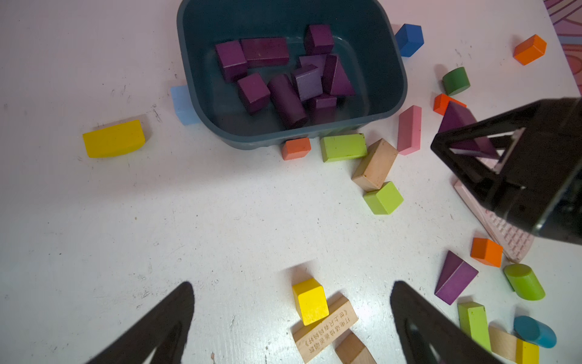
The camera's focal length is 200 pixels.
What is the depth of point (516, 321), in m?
0.295
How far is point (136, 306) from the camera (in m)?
0.204
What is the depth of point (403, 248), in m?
0.278
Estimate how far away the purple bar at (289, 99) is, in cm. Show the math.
Physical size ~ 3.0 cm
Opposite edges: (275, 107), (297, 96)
Apparent size = sqrt((297 - 275)**2 + (107 - 96)**2) = 25 px
Distance = focal length * physical size / apparent size = 200 * 3.0 / 25 = 24.0 cm
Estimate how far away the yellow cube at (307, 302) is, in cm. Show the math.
Physical size ~ 3.3 cm
Opposite edges: (295, 307), (325, 295)
Apparent size = sqrt((325 - 295)**2 + (307 - 295)**2) = 32 px
Distance = focal length * physical size / apparent size = 200 * 3.3 / 32 = 20.6 cm
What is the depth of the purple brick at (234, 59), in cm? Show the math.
Physical size ~ 3.0 cm
Opposite edges: (219, 64), (245, 57)
Apparent size = sqrt((245 - 219)**2 + (64 - 57)**2) = 27 px
Distance = focal length * physical size / apparent size = 200 * 3.0 / 27 = 22.2 cm
